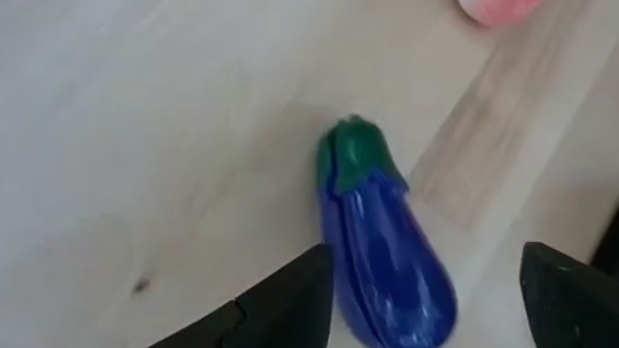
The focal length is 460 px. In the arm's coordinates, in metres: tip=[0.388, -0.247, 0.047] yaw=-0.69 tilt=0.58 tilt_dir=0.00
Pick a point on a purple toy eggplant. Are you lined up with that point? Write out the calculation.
Purple toy eggplant: at (385, 263)
Where the gripper would land: (382, 253)
Offset right in the picture ~ 0.001 m
Offset up in the picture ~ -0.003 m
Picture right, in the arm's axes = (cos(yaw), sin(yaw)) = (cos(-0.69), sin(-0.69)) = (0.771, -0.637)
Picture up, in the arm's axes = (-sin(yaw), cos(yaw)) = (0.637, 0.771)
Move = offset right * picture right + offset up * picture up = 0.001 * (0.771, -0.637) + (-0.003) * (0.637, 0.771) = (-0.001, -0.003) m
Target = tip + move = (0.388, -0.247) + (-0.001, -0.003) = (0.387, -0.250) m
Distance to move = sqrt((-0.001)**2 + (-0.003)**2) = 0.003 m
Lined up (within 0.02 m)? 0.003 < 0.02, so yes
